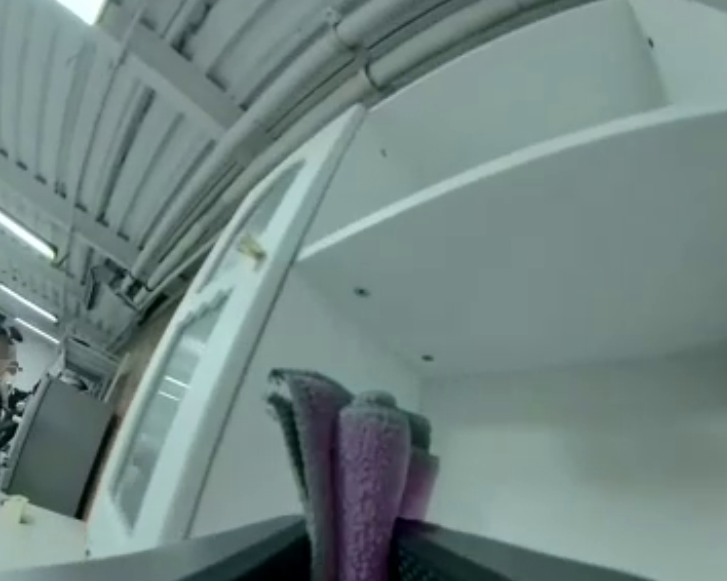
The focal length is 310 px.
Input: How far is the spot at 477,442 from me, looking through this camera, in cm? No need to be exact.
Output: roughly 30 centimeters
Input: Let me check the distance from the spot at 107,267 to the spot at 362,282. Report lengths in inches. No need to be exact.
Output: roughly 138 inches
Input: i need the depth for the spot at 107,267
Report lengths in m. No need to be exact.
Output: roughly 2.64 meters
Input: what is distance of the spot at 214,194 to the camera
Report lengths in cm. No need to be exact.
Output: roughly 160 centimeters
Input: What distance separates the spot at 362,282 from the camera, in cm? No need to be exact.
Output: roughly 27 centimeters
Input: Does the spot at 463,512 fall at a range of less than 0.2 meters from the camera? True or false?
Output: false
